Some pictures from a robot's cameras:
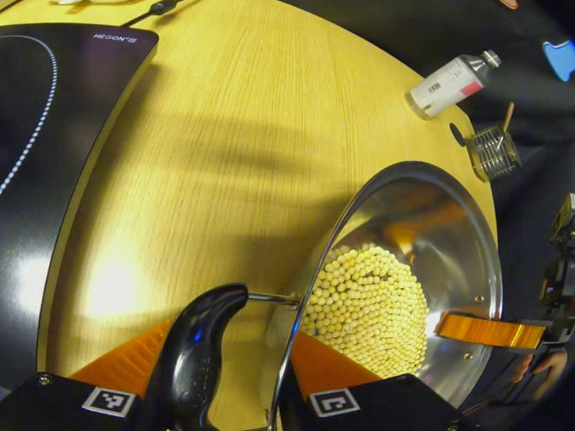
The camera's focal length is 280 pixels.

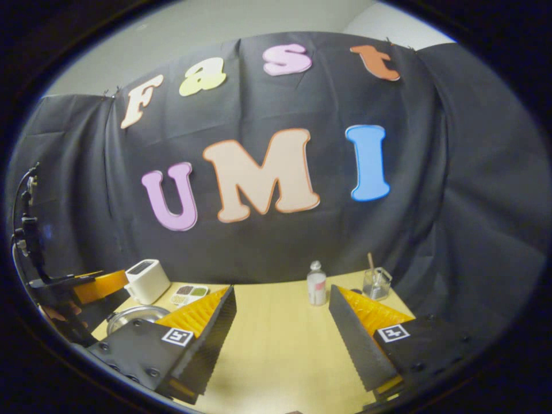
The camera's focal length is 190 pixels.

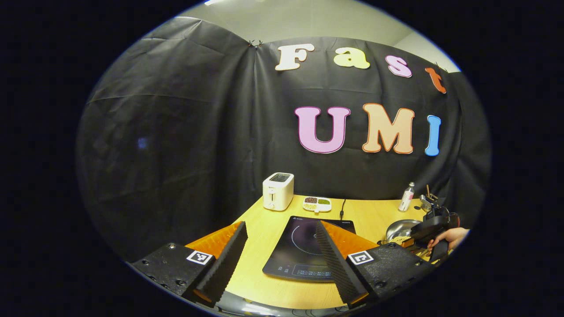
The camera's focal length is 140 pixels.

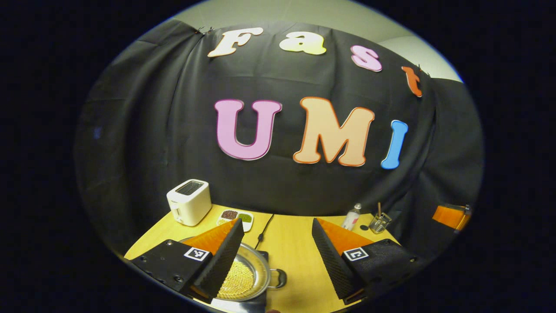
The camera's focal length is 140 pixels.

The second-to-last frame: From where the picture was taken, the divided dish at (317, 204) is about seventy-one centimetres away.
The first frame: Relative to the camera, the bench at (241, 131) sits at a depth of twenty-one centimetres.
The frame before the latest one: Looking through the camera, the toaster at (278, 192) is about sixty-four centimetres away.
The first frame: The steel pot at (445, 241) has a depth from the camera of twenty-three centimetres.
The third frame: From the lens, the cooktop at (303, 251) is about thirty-four centimetres away.
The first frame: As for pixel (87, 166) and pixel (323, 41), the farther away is pixel (323, 41).
